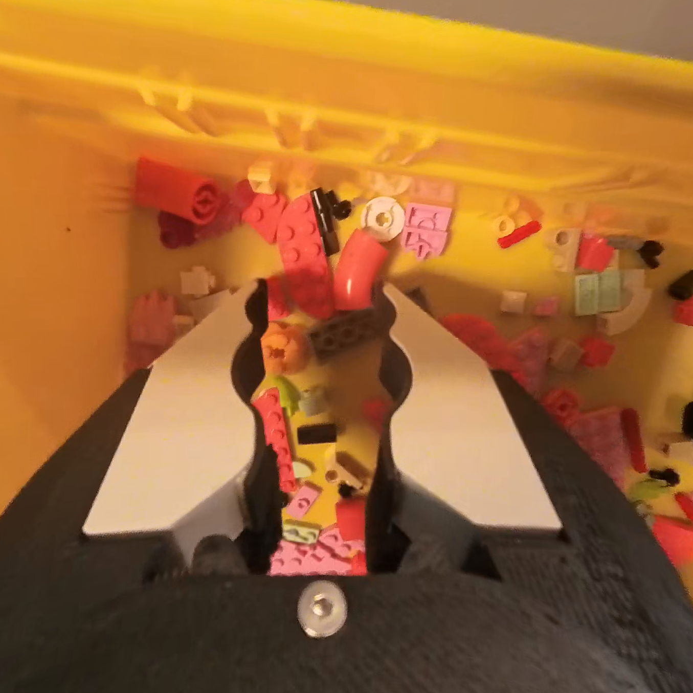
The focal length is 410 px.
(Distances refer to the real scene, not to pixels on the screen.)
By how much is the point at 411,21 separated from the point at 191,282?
12.2 centimetres

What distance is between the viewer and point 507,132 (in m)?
0.073

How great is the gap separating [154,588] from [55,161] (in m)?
0.110

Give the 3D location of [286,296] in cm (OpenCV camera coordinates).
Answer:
(-2.4, -2.0, 15.8)

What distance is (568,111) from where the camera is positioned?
0.062 m

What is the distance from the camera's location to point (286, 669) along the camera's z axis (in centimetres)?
4.7

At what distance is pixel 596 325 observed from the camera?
17.1 cm

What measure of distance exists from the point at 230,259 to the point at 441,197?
0.079 meters

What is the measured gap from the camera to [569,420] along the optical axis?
0.586 ft

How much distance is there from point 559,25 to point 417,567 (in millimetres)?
175

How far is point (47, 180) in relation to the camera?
0.103 metres

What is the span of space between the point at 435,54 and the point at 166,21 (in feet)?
0.112

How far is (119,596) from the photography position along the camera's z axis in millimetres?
55

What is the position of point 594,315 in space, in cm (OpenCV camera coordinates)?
(9.8, -1.3, 17.0)

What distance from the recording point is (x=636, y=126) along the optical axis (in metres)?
0.064

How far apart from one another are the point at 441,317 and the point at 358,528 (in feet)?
0.314

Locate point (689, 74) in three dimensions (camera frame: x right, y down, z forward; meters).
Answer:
(0.044, -0.036, 0.054)

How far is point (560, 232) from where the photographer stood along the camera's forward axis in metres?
0.155
